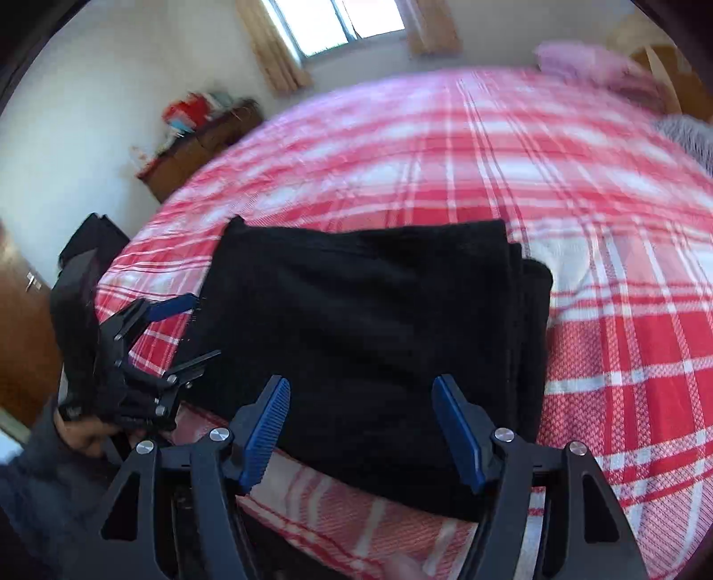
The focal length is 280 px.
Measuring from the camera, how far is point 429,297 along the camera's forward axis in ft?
0.46

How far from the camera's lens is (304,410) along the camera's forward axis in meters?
0.13

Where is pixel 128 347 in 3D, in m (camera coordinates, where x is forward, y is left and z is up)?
(0.179, 0.207, -0.036)

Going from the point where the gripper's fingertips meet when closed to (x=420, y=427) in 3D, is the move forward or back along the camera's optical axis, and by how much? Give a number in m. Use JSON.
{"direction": "back", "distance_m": 0.019}

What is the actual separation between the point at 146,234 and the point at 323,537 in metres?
0.79

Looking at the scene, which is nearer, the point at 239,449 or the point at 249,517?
the point at 239,449

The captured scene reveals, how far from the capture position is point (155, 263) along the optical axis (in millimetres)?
417

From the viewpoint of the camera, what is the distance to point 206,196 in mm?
558

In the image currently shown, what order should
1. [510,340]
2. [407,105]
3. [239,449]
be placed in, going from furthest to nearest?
1. [407,105]
2. [510,340]
3. [239,449]

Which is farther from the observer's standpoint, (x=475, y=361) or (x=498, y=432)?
(x=475, y=361)

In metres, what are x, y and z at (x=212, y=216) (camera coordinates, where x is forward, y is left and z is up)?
(0.444, 0.277, 0.172)

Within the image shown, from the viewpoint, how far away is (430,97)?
537 mm

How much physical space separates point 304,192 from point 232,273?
19.0 centimetres

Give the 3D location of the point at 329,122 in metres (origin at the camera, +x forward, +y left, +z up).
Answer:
(0.624, 0.080, 0.508)

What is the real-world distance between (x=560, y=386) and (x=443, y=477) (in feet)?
0.22

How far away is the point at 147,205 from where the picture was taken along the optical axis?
168.0cm

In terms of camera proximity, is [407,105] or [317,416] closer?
[317,416]

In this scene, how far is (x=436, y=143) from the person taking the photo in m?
0.33

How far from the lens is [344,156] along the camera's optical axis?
396 mm

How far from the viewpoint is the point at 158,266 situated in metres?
0.40

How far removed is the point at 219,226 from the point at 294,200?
0.14 meters

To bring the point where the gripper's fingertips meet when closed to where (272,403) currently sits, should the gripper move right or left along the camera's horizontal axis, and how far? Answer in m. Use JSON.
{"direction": "left", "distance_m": 0.032}

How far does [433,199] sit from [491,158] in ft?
0.40

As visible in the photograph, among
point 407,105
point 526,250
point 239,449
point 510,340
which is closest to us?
point 239,449

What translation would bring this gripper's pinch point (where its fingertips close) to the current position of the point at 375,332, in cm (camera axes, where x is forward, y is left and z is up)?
(1.2, -0.8, 2.4)

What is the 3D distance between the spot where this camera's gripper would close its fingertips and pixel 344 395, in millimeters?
11

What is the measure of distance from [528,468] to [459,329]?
0.263ft
